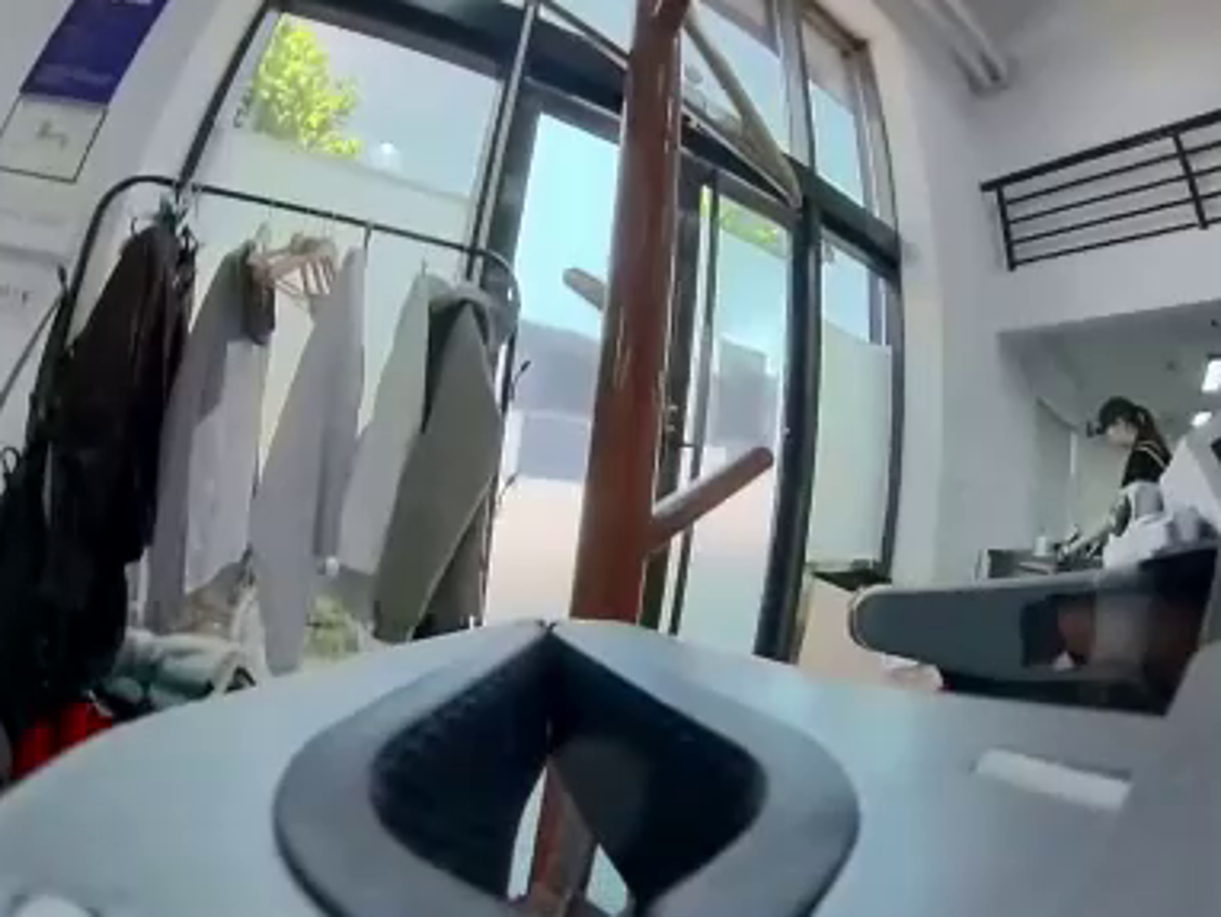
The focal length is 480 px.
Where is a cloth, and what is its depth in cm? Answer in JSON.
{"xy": [295, 525], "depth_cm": 73.4}
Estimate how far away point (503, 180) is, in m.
1.557
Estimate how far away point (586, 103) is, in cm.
175.9
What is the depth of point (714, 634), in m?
1.787
